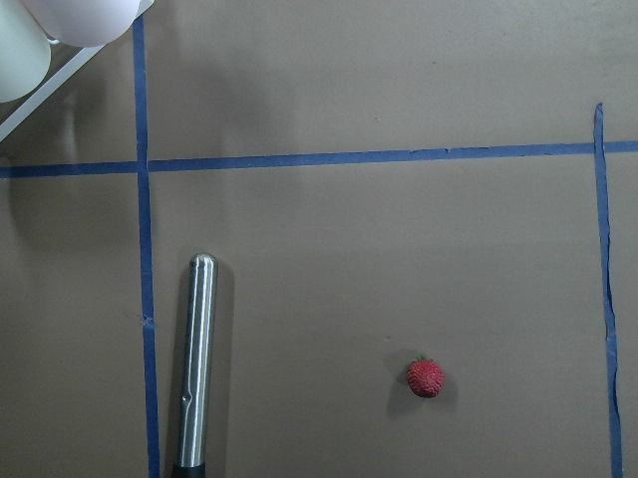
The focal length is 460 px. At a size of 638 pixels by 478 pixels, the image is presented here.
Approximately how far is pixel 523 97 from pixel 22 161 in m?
0.440

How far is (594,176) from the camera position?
0.404 metres

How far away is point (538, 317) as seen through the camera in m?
0.400

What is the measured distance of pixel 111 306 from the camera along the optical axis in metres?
0.398

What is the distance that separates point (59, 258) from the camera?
1.307 feet

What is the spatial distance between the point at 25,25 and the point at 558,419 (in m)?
0.505

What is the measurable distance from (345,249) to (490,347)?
0.495 feet

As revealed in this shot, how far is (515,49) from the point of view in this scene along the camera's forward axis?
0.406 metres

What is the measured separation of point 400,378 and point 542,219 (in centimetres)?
18.5

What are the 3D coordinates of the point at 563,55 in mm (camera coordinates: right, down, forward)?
(215, -164, 406)

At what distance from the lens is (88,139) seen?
401 millimetres

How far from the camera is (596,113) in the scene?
40.5 centimetres

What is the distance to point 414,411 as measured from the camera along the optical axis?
398 millimetres

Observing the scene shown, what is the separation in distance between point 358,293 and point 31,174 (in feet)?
0.987

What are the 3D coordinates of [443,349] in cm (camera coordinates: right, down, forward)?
(10.6, 9.3, 39.9)

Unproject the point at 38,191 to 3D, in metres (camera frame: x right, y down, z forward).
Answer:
(-0.243, -0.043, 0.400)

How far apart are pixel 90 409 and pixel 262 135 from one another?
278 millimetres

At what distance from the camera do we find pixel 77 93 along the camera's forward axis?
1.320 ft
